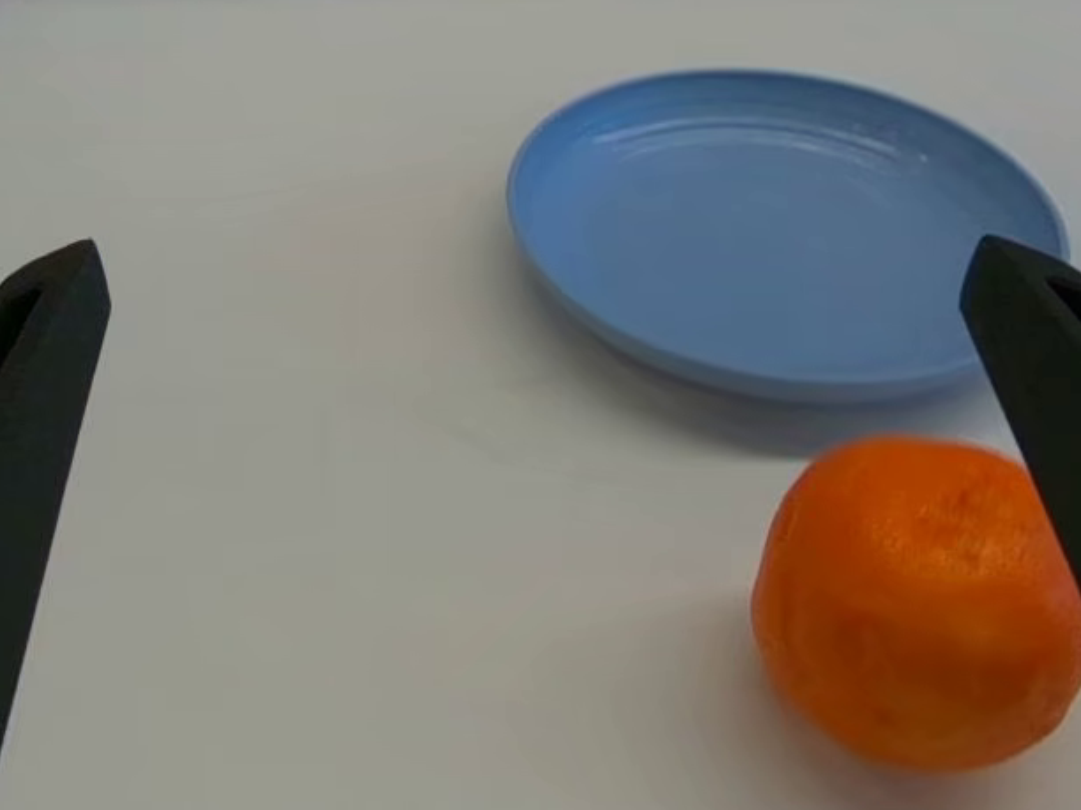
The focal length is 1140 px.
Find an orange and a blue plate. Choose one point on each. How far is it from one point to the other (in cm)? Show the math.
Orange: at (922, 630), depth: about 24.8 cm
Blue plate: at (758, 212), depth: about 45.0 cm
Difference across the image: about 11.2 cm
Depth difference = 45.0 - 24.8 = 20.2 cm
Straight-line distance = sqrt(difference across the image^2 + depth difference^2) = sqrt(11.2^2 + 20.2^2) = 23.1 cm
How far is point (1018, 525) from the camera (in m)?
0.255
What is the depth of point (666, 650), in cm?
30.6
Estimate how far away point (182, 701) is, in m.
0.296
